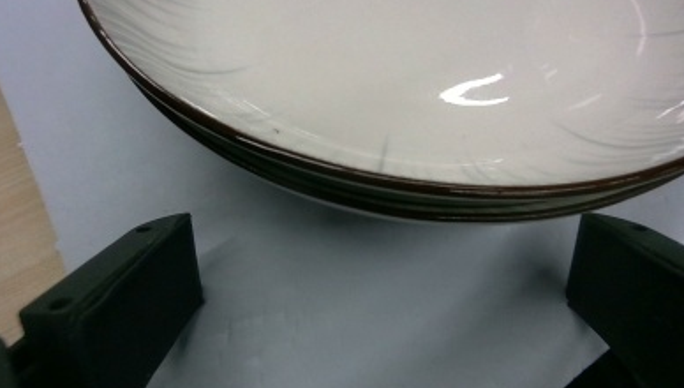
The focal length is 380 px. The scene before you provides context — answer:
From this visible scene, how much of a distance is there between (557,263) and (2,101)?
0.644 feet

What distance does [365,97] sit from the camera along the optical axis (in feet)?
0.34

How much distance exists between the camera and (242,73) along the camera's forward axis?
0.10m

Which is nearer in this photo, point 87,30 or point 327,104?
point 327,104

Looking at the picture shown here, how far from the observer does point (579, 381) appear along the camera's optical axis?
0.278 ft

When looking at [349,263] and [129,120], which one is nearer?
[349,263]

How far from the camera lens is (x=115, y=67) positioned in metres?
0.13

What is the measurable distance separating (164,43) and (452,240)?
0.09m

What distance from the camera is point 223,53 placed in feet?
0.33

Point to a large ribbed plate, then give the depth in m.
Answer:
(420, 74), 0.109 m

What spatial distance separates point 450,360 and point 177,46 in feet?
0.33

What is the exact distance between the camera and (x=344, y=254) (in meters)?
0.10

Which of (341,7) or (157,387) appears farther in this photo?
(341,7)

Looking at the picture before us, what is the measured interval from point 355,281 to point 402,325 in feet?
0.05

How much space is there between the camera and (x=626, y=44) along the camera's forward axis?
0.358ft

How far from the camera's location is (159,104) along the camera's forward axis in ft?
0.24

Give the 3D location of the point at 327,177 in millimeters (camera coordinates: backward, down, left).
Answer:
(-63, -3, 2)

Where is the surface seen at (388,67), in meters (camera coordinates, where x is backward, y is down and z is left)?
(-0.110, -0.036, -0.014)
